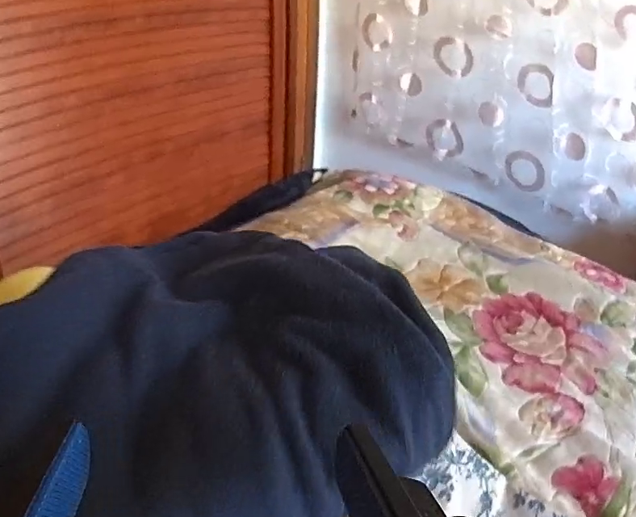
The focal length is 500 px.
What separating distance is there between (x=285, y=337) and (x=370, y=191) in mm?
965

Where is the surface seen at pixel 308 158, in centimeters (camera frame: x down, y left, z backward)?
(-43.3, 3.2, -214.0)

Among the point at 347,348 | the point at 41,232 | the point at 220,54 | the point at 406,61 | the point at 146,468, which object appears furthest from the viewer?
the point at 406,61

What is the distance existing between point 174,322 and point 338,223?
81.7cm

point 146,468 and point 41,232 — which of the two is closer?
point 146,468

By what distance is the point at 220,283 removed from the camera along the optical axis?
0.227 m

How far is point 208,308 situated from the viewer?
0.215 meters

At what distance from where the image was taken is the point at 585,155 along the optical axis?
1533 millimetres

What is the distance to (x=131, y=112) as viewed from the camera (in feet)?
2.447

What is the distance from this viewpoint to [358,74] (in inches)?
76.10

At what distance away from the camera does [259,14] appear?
915 millimetres

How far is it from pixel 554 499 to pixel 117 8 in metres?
0.901

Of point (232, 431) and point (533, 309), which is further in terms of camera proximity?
point (533, 309)

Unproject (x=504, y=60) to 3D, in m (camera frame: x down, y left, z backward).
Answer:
(-0.692, -0.686, -1.574)

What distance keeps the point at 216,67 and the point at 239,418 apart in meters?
0.834

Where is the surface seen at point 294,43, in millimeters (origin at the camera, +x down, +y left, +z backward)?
(-470, 35, -1015)

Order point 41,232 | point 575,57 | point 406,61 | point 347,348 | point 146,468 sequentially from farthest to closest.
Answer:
point 406,61
point 575,57
point 41,232
point 347,348
point 146,468

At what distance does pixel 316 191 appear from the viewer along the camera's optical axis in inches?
44.25

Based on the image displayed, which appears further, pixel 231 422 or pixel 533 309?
pixel 533 309

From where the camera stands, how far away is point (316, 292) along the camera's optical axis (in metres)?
0.219

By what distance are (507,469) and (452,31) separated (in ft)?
5.107

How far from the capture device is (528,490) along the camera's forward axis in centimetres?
49.6

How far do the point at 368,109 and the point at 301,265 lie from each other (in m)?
1.860
